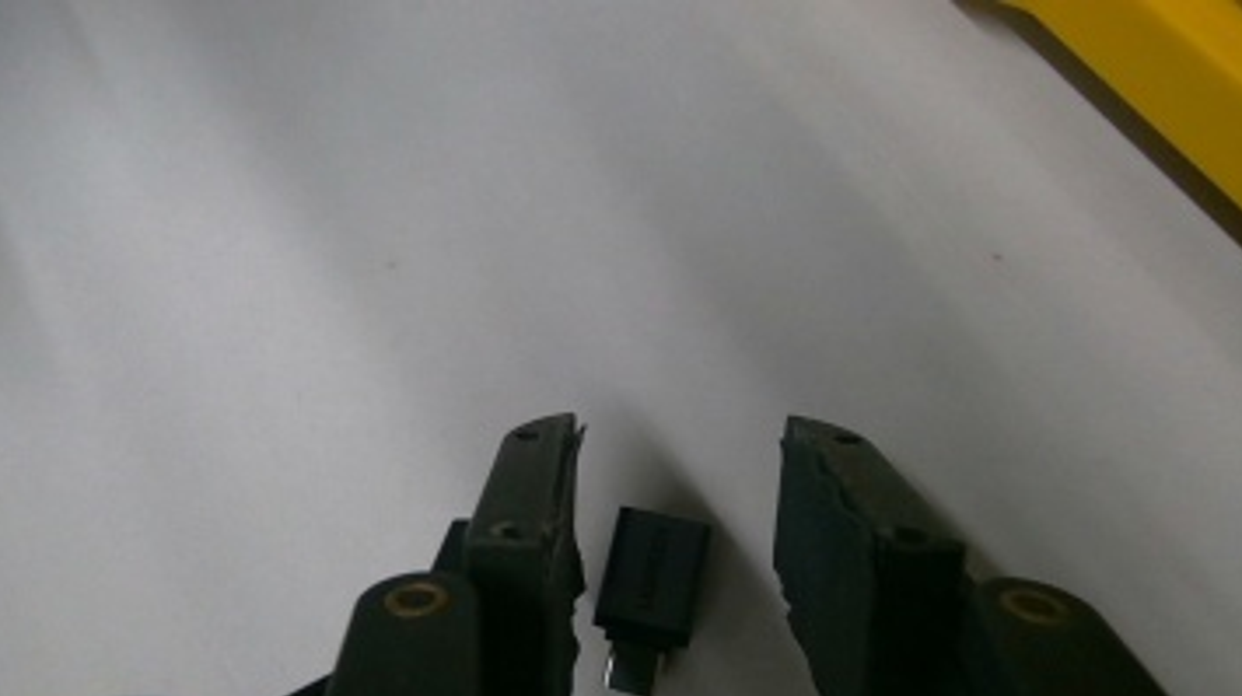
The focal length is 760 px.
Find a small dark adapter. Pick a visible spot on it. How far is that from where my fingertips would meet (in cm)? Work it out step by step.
Where the fingertips would meet: at (664, 463), depth ≈ 11.2 cm
Small dark adapter: at (659, 543), depth ≈ 11.3 cm
Ahead = object depth − fingertip depth = 11.3 − 11.2 = 0.1 cm
Right of the fingertips ≈ -0.1 cm
Down from the fingertips ≈ 1.2 cm
Distance = √(ahead² + right² + down²) = √(0.1² + (-0.1)² + 1.2²) = 1.2 cm
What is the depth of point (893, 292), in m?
0.13
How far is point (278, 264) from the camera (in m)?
0.14
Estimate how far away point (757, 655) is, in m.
0.11
